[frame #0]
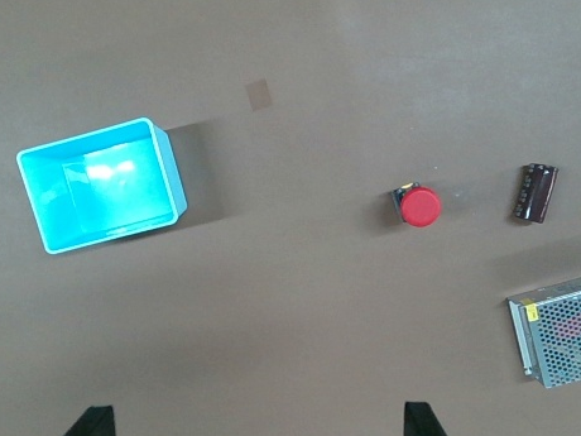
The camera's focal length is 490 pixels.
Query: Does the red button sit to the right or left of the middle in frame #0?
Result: right
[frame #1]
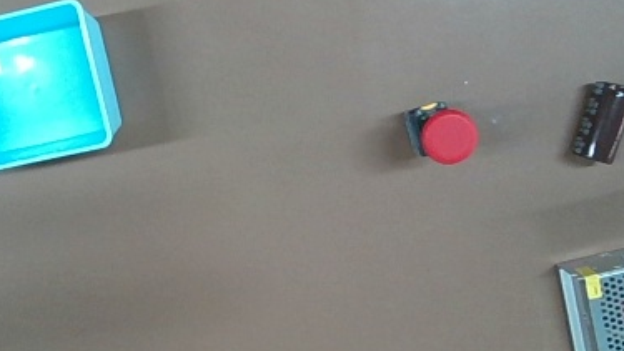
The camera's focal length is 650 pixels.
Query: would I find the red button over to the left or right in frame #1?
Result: right
